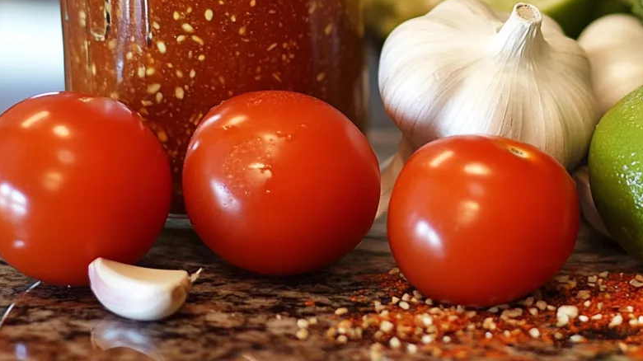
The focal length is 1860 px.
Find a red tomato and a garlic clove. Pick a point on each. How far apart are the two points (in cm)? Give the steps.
Red tomato: pixel (69, 185), depth ~ 44.6 cm
Garlic clove: pixel (139, 289), depth ~ 44.2 cm
Offset across the image ~ 3.0 cm
Depth offset = 44.6 - 44.2 = 0.4 cm
Straight-line distance = sqrt(offset across the image**2 + depth offset**2) = sqrt(3.0**2 + 0.4**2) = 3.0 cm
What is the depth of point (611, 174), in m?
0.473
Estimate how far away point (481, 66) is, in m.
0.492
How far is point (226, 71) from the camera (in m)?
0.492
